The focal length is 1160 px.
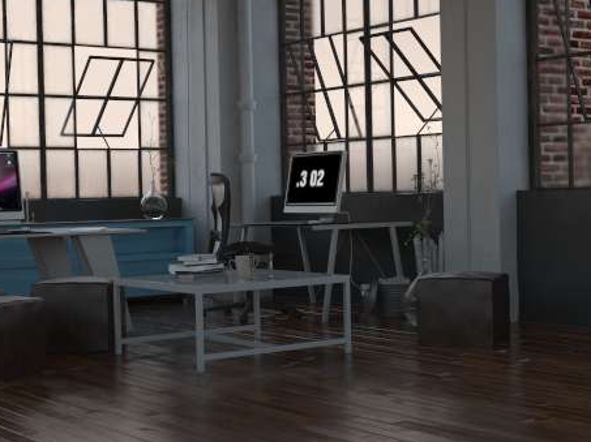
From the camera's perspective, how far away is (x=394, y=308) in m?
8.34

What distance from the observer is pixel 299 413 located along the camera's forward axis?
4835 millimetres

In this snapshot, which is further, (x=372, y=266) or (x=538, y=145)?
(x=372, y=266)

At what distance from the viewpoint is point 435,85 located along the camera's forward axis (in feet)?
29.1

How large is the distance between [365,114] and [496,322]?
312cm

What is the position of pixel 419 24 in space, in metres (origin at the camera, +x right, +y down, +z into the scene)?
(4.34, -6.89, 40.21)

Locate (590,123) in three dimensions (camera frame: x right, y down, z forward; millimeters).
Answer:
(1942, -644, 7520)

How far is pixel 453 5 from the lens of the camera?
26.6ft

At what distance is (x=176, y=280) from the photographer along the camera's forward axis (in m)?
6.47

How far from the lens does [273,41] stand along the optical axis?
10.4 meters

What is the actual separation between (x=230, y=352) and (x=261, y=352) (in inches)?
7.7

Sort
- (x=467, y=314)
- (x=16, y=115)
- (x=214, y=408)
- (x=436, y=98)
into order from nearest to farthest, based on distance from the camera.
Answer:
(x=214, y=408)
(x=467, y=314)
(x=436, y=98)
(x=16, y=115)

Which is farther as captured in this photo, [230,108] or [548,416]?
[230,108]

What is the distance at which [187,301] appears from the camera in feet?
32.9

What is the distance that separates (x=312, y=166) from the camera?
897 cm

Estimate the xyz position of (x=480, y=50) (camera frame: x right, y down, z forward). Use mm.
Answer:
(1274, -1175, 7882)

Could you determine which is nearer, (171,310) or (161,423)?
(161,423)

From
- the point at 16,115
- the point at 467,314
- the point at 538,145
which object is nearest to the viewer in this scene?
the point at 467,314

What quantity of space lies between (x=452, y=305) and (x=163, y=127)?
4.70m

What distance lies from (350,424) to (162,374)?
1.67 meters

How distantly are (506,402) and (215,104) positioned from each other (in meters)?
5.70

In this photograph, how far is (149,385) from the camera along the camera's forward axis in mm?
5678

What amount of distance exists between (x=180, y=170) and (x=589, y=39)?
4.42m
